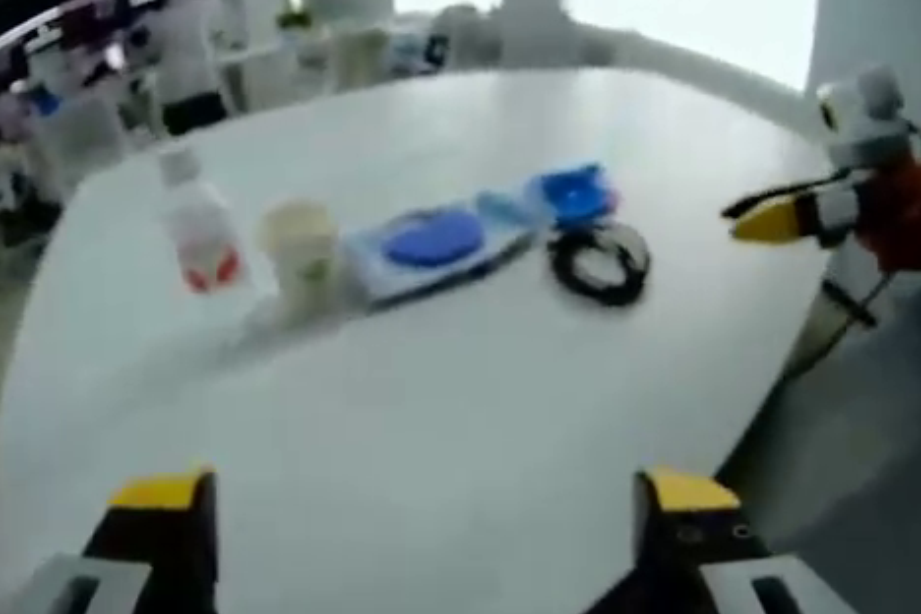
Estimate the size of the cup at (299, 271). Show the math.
Real size ≈ 10.2 cm
Endpoints: (299, 201), (299, 315)
Size in the image = 315 - 201 = 114 px
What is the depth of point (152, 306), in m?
0.385
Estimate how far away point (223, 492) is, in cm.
23.6
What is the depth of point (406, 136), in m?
0.721
